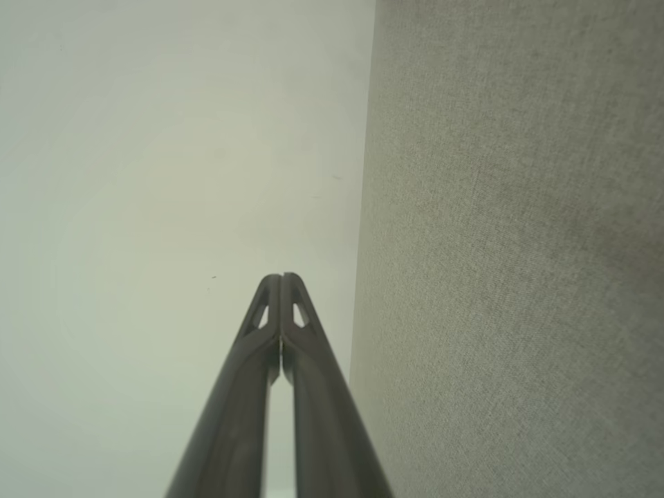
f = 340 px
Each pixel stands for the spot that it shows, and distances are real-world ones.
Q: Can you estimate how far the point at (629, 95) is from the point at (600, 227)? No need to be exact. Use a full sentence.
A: distance from the point at (600, 227) to the point at (629, 95) is roughly 46 mm
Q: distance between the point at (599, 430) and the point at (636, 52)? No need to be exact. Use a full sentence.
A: The straight-line distance between the point at (599, 430) and the point at (636, 52) is 139 mm.
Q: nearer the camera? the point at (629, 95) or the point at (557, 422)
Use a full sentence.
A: Looking at the point at (629, 95) and the point at (557, 422), what sits nearer the lens is the point at (629, 95).
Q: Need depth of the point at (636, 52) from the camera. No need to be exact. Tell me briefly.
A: The point at (636, 52) is at a depth of 123 mm.
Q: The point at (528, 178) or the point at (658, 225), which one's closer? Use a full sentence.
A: Measured from the camera, the closer of the point at (658, 225) and the point at (528, 178) is the point at (658, 225).
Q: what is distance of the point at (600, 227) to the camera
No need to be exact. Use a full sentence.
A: The distance between the lens and the point at (600, 227) is 138 mm.
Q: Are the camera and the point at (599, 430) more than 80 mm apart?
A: Yes.
